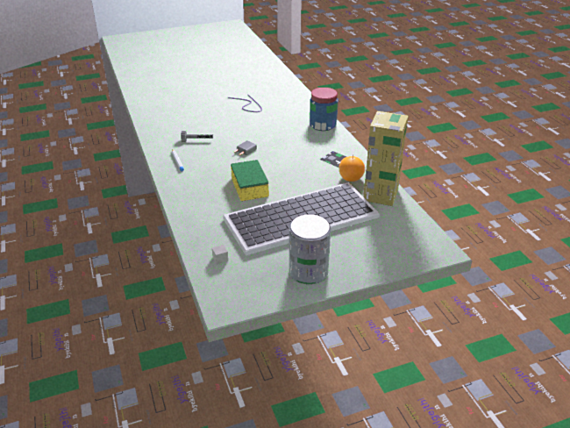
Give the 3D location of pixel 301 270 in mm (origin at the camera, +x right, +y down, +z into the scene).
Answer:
(29, 102, 1076)

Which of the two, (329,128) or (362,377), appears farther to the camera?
(362,377)

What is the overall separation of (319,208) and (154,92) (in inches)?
29.91

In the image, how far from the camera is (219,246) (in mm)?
1149

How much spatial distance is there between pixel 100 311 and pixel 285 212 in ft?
3.388

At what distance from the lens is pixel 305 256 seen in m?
1.053

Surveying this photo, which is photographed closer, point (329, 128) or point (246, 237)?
point (246, 237)

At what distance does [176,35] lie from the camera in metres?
2.142

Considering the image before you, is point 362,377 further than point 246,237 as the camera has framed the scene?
Yes

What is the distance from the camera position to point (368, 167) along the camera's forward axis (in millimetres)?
1260

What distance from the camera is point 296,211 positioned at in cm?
125.1

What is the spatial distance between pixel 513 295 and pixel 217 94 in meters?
1.216

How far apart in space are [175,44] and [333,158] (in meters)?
0.914

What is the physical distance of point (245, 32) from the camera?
216.9 centimetres

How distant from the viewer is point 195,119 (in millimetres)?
1620

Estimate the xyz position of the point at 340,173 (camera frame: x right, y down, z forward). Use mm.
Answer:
(126, -93, 1358)

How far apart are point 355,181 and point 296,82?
1.856 ft

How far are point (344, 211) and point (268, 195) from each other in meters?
0.178

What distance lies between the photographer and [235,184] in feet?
4.398

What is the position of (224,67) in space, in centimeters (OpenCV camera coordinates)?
(-19.2, -47.1, 191.0)

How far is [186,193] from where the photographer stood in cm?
133.5

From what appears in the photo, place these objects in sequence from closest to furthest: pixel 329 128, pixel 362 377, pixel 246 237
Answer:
pixel 246 237 < pixel 329 128 < pixel 362 377

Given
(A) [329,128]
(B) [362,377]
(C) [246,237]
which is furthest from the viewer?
(B) [362,377]
